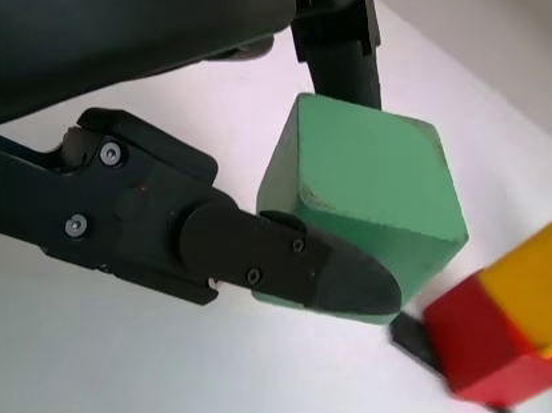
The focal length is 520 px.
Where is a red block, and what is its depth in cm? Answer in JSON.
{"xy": [492, 365], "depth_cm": 24.7}
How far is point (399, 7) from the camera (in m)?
0.588
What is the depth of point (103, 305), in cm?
19.8
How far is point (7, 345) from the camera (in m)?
0.170
